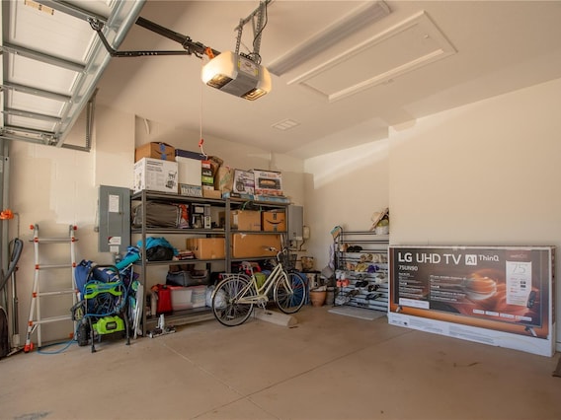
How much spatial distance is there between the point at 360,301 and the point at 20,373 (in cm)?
452

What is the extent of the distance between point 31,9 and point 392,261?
4428 mm

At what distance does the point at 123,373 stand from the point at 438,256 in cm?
372

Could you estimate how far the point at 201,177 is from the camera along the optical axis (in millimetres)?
4860

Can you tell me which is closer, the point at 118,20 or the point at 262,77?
the point at 118,20

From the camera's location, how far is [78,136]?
13.8ft

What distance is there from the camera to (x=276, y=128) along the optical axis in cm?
515

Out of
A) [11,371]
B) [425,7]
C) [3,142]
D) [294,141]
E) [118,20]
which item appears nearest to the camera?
[118,20]

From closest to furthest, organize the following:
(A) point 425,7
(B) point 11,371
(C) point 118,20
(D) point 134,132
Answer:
(C) point 118,20 → (A) point 425,7 → (B) point 11,371 → (D) point 134,132

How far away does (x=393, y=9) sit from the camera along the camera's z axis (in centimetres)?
241

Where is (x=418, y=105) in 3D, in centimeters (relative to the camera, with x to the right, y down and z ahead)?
(182, -138, 418)

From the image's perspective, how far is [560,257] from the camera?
338 centimetres

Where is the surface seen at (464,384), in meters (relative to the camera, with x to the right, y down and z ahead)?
(1.55, 1.47, 2.65)

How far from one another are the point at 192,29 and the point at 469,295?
13.3 feet

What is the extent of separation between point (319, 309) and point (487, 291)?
8.73ft

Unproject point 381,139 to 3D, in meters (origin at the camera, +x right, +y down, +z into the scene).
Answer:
(1.80, -1.26, 5.65)

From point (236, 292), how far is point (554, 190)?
4.10 m

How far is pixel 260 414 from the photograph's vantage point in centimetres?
227

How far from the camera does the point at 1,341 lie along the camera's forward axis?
3366mm

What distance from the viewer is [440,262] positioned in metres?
4.03

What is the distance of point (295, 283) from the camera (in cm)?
548

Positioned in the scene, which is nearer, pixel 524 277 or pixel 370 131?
pixel 524 277
